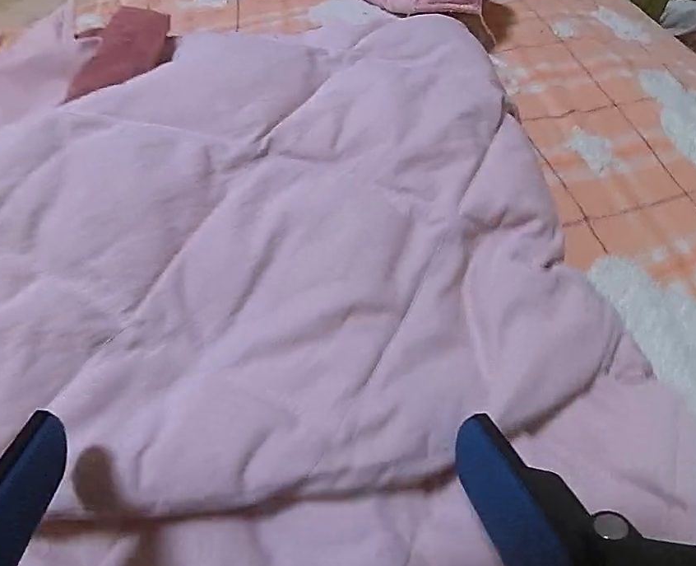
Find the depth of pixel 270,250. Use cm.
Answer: 14.4 cm
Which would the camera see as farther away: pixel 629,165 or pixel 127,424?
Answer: pixel 629,165
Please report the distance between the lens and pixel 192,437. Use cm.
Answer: 11.7 cm
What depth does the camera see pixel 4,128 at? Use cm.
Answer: 17.7 cm
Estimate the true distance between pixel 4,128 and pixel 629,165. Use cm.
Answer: 31.2 cm
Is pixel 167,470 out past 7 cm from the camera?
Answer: yes
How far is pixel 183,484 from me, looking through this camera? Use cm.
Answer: 11.2 cm
